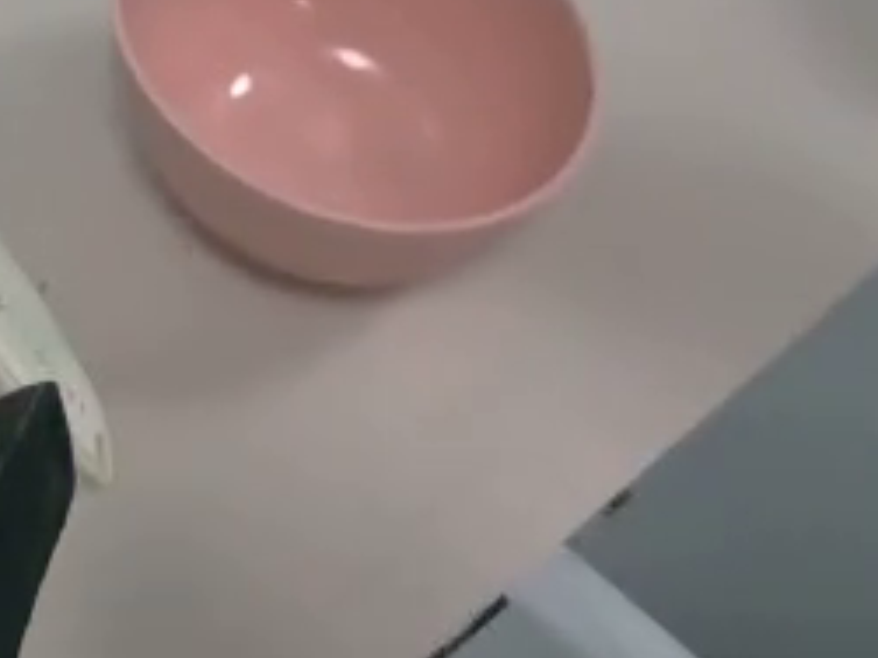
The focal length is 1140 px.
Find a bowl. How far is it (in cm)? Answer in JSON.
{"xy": [358, 64], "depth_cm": 39.8}
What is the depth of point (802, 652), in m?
1.03
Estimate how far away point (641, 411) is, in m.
0.39
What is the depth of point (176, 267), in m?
0.36
